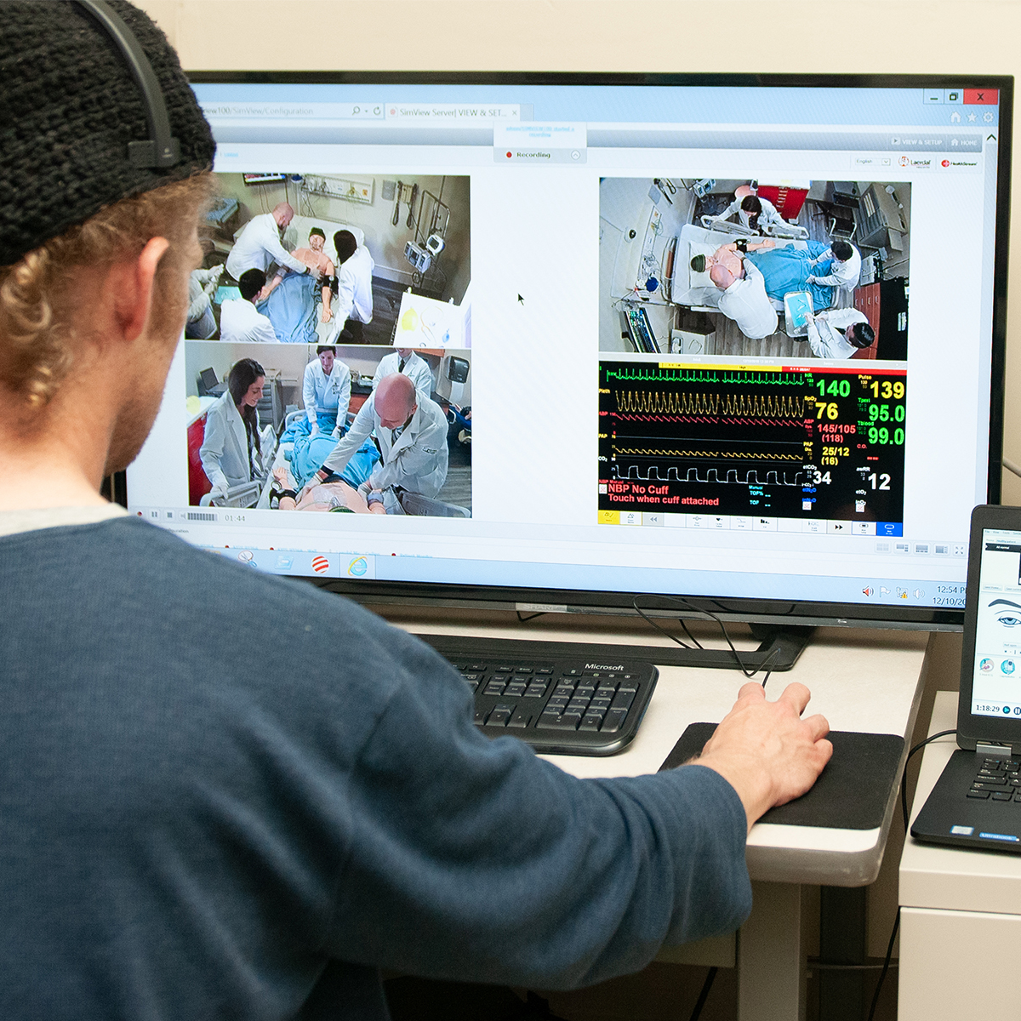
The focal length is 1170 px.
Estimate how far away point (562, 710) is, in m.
1.132
